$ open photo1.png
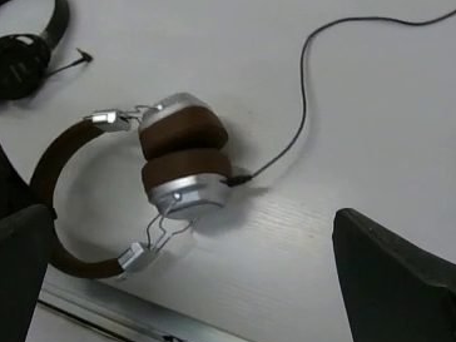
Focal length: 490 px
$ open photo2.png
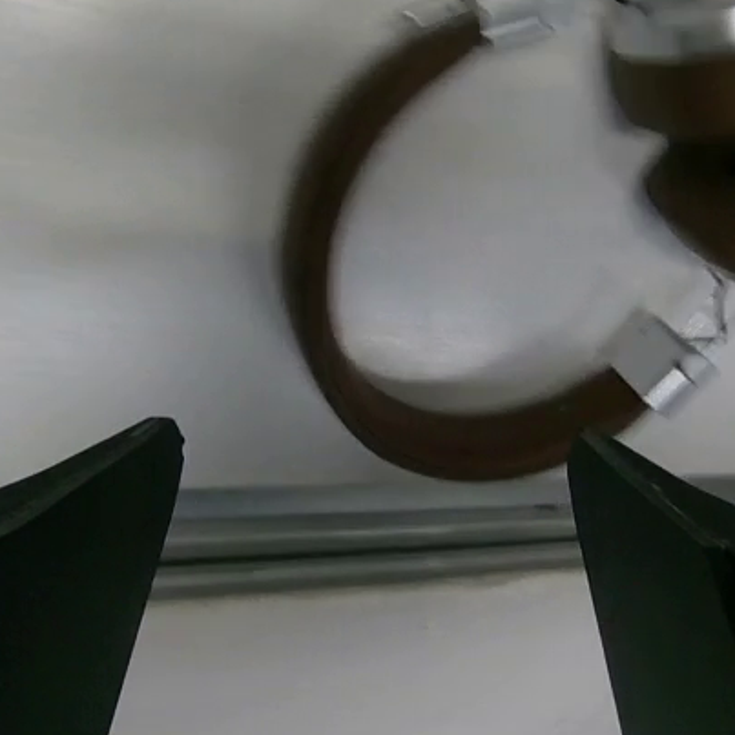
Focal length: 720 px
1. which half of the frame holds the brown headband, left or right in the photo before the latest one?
left
